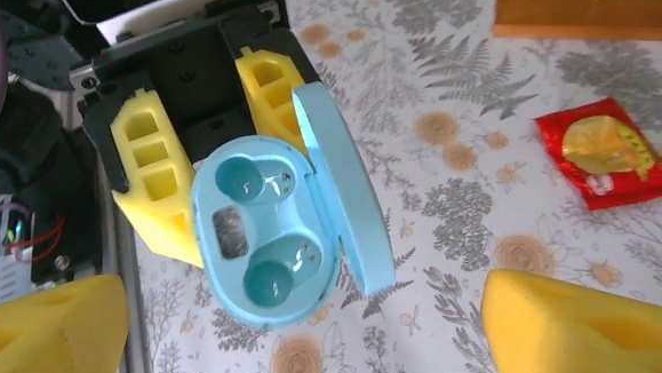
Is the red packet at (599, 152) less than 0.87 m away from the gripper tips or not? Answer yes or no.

Yes.

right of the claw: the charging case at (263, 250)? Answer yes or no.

No.

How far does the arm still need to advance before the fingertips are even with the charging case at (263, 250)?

0.034 m.

